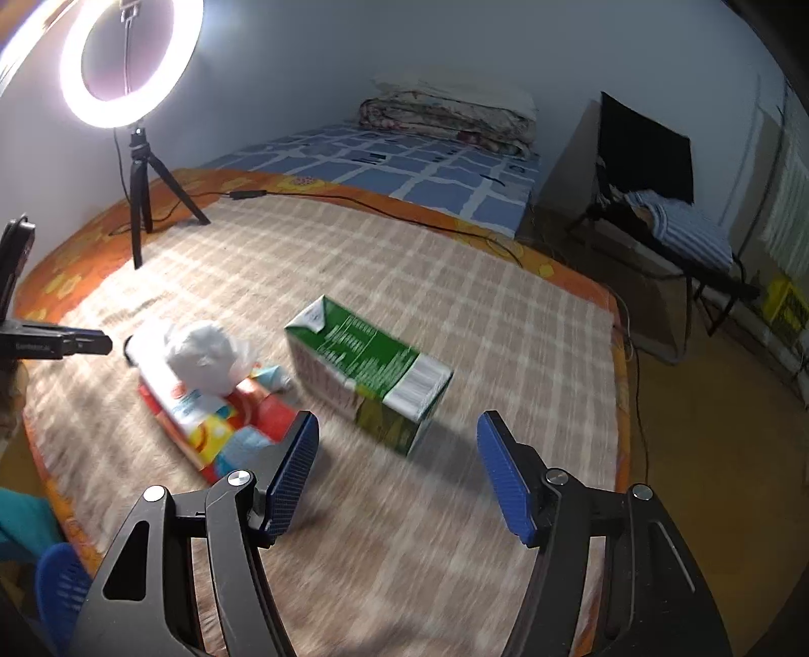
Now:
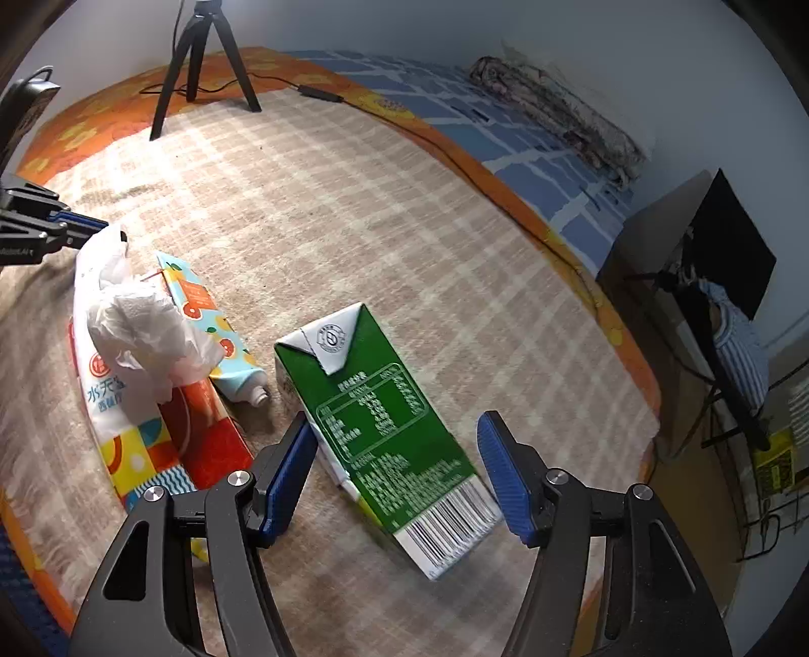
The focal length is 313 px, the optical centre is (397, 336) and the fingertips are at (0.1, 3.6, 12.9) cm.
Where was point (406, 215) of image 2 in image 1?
[343, 254]
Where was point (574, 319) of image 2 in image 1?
[495, 269]
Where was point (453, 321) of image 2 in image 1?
[397, 304]
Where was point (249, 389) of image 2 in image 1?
[278, 377]
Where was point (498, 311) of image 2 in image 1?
[429, 287]
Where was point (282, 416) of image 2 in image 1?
[304, 395]
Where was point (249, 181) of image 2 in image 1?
[228, 271]
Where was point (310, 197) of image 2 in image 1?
[274, 267]
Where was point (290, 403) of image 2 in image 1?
[305, 371]
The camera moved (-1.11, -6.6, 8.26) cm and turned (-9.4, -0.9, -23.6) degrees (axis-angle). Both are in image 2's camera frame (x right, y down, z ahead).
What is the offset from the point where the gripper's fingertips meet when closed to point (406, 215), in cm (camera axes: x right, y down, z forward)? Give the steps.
In image 1: (343, 254)
Lens distortion: small
Without the rotation = (343, 254) rotated by (9.4, 0.9, 23.6) degrees = (395, 183)
Disparity in y = 183 − 215 = -32 px
Pixels from centre = 183 − 336 = -153 px
Depth = (focal length × move down − pixels from centre × move ahead) ÷ disparity = (313 × (-6.6) − (-153) × 8.26) ÷ (-32) = (-2065.8 − (-1263.78)) ÷ (-32) = -802.02 ÷ (-32) = 25.1 cm
Right of the camera ≈ 0.8 cm
Down from the camera ≈ -10.3 cm
From the fingertips = (right, down, depth) − fingertips = (0.8, -10.3, 25.1) − (0.1, 3.6, 12.9) = (0.7, -13.9, 12.2) cm
Between the fingers? no
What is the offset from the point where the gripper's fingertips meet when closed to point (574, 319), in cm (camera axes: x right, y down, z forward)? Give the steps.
In image 1: (495, 269)
Lens distortion: large, but it mostly cancels out here
Without the rotation = (495, 269) rotated by (9.4, 0.9, 23.6) degrees = (534, 263)
Disparity in y = 263 − 319 = -56 px
Pixels from centre = 263 − 336 = -73 px
Depth = (focal length × move down − pixels from centre × move ahead) ÷ disparity = (313 × (-6.6) − (-73) × 8.26) ÷ (-56) = (-2065.8 − (-602.98)) ÷ (-56) = -1462.82 ÷ (-56) = 26.1 cm
Right of the camera ≈ 16.7 cm
Down from the camera ≈ -1.6 cm
From the fingertips = (right, down, depth) − fingertips = (16.7, -1.6, 26.1) − (0.1, 3.6, 12.9) = (16.6, -5.2, 13.2) cm
Between the fingers? no
